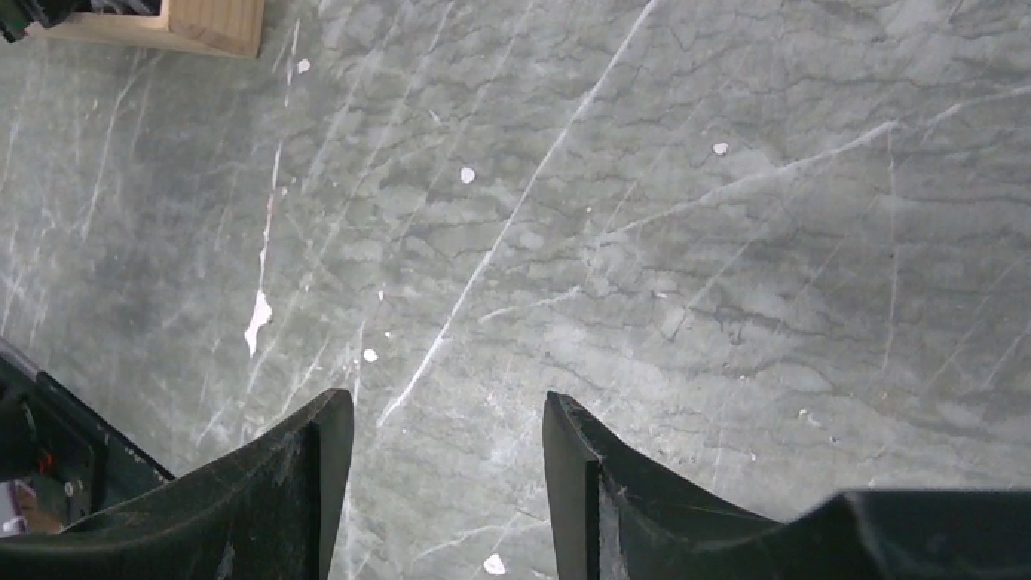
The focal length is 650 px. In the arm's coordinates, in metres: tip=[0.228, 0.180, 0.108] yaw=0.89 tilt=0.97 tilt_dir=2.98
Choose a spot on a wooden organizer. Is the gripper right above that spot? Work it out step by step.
Wooden organizer: pixel (210, 15)
Going straight down, the gripper lands at: (621, 361)
Error right in the picture ~ -0.188 m
Error up in the picture ~ 0.151 m
Picture right, in the arm's axes = (cos(yaw), sin(yaw)) = (cos(0.89), sin(0.89)) = (0.629, 0.777)
Picture up, in the arm's axes = (-sin(yaw), cos(yaw)) = (-0.777, 0.629)
Move = error right * picture right + error up * picture up = -0.188 * (0.629, 0.777) + 0.151 * (-0.777, 0.629) = (-0.236, -0.051) m
Goal = tip + move = (0.228, 0.180) + (-0.236, -0.051) = (-0.008, 0.129) m
Length of the move = sqrt((-0.236)**2 + (-0.051)**2) = 0.241 m
Lined up (within 0.02 m)? 0.241 >= 0.02, so no
